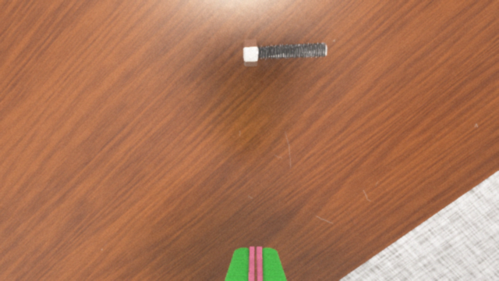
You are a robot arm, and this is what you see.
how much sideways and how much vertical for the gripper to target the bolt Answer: 1.0 centimetres right and 6.9 centimetres up, roughly.
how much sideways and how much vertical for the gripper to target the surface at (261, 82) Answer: 0.2 centimetres right and 5.5 centimetres up, roughly.
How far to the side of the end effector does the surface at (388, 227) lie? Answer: 6.9 centimetres right.
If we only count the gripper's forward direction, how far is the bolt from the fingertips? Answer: Estimated 3.9 centimetres.
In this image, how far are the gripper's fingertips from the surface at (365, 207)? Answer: roughly 7.4 centimetres
